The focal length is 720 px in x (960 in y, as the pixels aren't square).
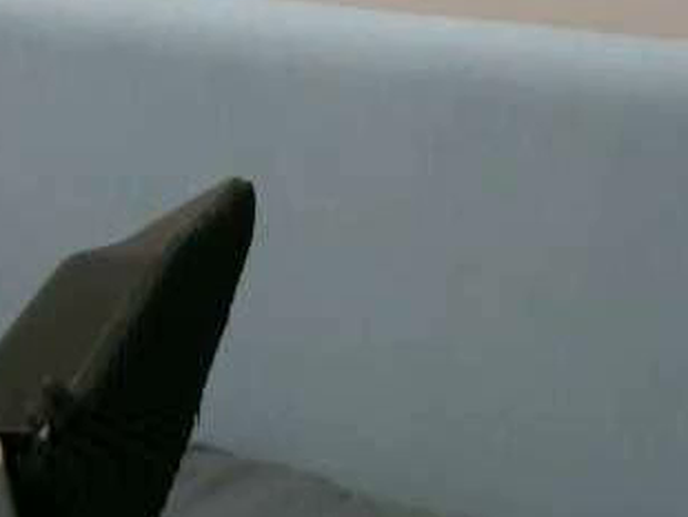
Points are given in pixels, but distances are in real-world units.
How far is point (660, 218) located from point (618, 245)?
4.2 cm

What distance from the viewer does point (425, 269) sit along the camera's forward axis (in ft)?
2.33

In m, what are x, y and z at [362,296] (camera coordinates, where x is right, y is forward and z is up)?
(0.022, 0.740, -0.028)

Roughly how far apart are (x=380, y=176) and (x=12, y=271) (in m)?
0.47

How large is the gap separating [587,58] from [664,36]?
0.287 ft

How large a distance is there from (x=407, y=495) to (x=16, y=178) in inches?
20.20

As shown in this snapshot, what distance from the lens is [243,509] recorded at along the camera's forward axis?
0.74m

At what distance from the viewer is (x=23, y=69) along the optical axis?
85.3cm

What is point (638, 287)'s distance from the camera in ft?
2.08

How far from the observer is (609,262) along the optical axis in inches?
25.15

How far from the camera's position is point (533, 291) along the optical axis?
0.67 meters

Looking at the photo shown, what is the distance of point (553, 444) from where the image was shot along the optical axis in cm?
69.4

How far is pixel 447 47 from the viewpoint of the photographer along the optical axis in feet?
2.20

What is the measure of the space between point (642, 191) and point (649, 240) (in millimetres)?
35

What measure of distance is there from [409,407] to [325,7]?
314 mm

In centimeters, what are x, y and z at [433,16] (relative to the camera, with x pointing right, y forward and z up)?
(8.7, 68.8, 17.6)

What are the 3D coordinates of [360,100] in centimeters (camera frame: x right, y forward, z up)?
(1.8, 70.5, 11.5)

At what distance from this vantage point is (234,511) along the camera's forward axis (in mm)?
736
